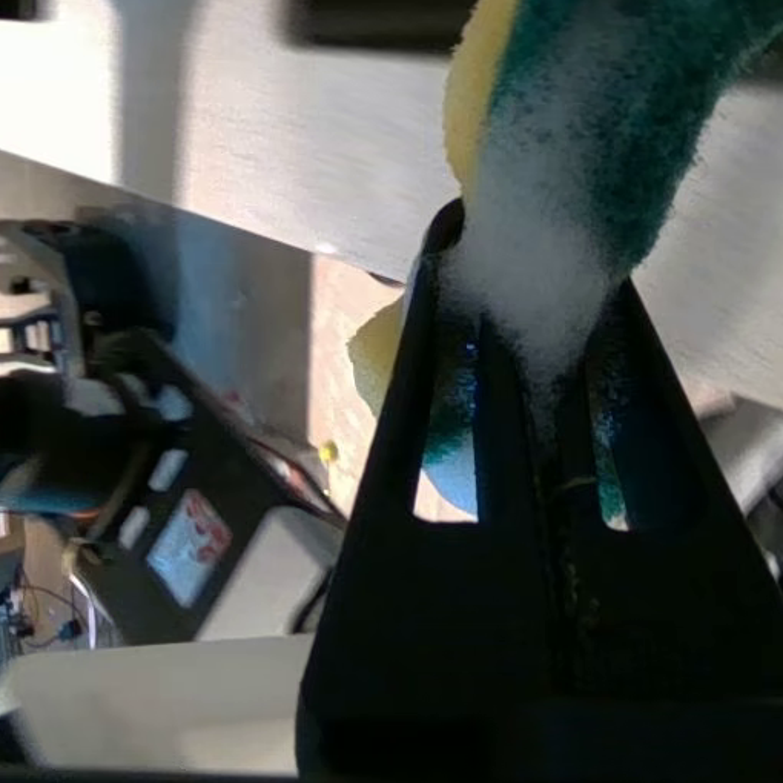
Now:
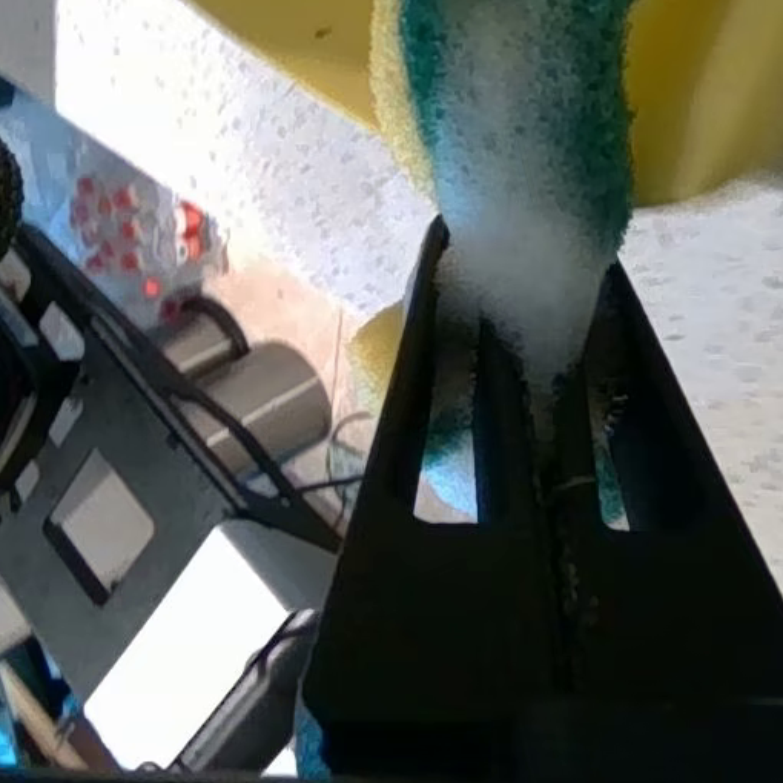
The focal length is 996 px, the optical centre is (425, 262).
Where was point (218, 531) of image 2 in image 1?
[273, 518]
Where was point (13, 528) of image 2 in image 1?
[119, 565]
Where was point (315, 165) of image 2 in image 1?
[332, 169]
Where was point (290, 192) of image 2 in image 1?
[319, 195]
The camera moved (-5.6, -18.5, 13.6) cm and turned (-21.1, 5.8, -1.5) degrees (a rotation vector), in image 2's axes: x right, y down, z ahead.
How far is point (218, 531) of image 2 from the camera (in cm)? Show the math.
Same point in image 1: (273, 518)
Lens distortion: small
Corrected for the turn = (273, 518) rotated by (21.1, -5.8, 1.5) degrees = (170, 141)
Parallax in y = 141 - 531 = -390 px
Pixels from centre = 141 - 262 = -121 px
Depth = (focal length · move down - pixels from centre · move ahead) / parallax = (996 · (-18.5) - (-121) · 13.6) / (-390) = (-18426 - (-1645.6)) / (-390) = -16780.4 / (-390) = 43.0 cm
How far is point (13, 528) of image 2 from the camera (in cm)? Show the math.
Same point in image 1: (119, 565)
Lens distortion: small
Corrected for the turn = (119, 565) rotated by (21.1, -5.8, 1.5) degrees = (16, 184)
Parallax in y = 184 - 528 = -344 px
Pixels from centre = 184 - 262 = -78 px
Depth = (focal length · move down - pixels from centre · move ahead) / parallax = (996 · (-18.5) - (-78) · 13.6) / (-344) = (-18426 - (-1060.8)) / (-344) = -17365.2 / (-344) = 50.5 cm
